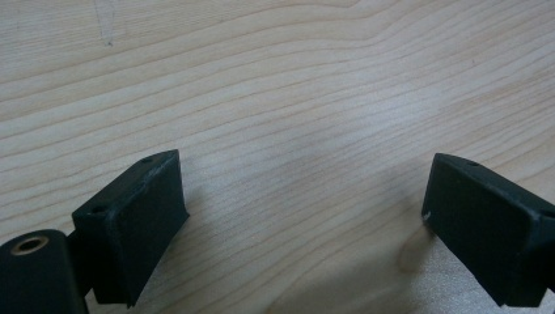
In this photo, of point (x=240, y=88) and point (x=467, y=228), the one closer to the camera is point (x=467, y=228).
The distance of point (x=470, y=94) from point (x=104, y=179) is about 6.1 inches.
Point (x=117, y=107) is at a depth of 4.7 inches.
The distance between the camera and point (x=284, y=168) comes out to 4.3 inches.
In the real scene, point (x=240, y=88) and point (x=467, y=228) are separated by 3.8 inches, point to point.
Point (x=104, y=179) appears at a camera distance of 4.2 inches.
The range from the camera to point (x=466, y=144) is 4.5 inches.
Measured from the camera, point (x=470, y=94) is 4.9 inches away.
